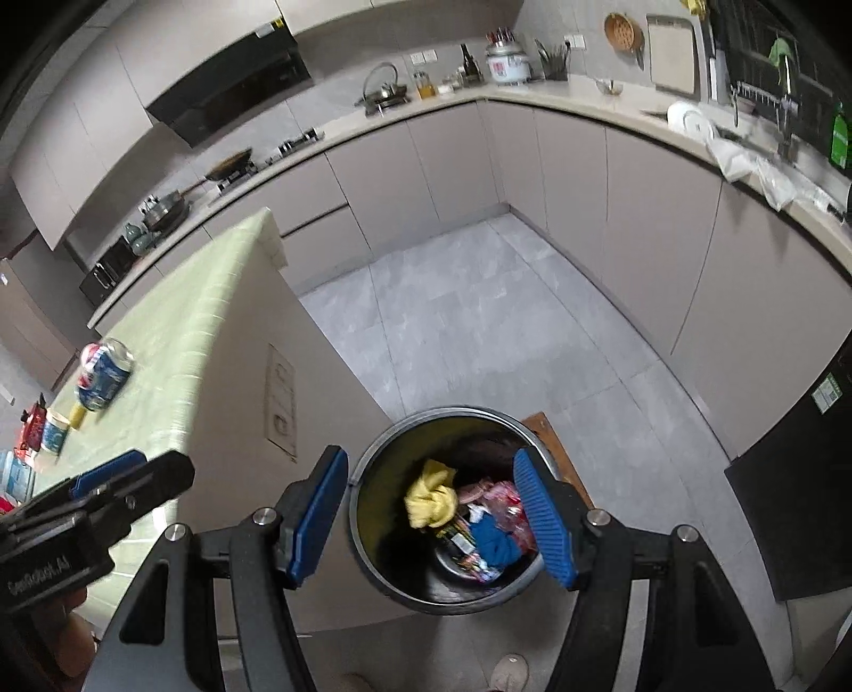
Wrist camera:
**How far should the jaws open to grab the crumpled yellow cloth near x=429, y=497? Give it in centimetres. No need to be exact. Tell me briefly.**
Probably around 7 centimetres.

**How far from the camera would you say the blue cloth near x=497, y=539 is? Give it in centimetres. No need to be exact. Answer in a sentence.**
It's 41 centimetres away.

**What distance is there between the blue cloth near x=497, y=539 and the crumpled yellow cloth near x=429, y=497? Give it in centimetres. No need to be exact. Tell me briefly.**
About 12 centimetres apart.

**Need depth of the black round trash bin from the camera. Give it in centimetres. No need to be exact. Answer in a sentence.**
I'd estimate 39 centimetres.

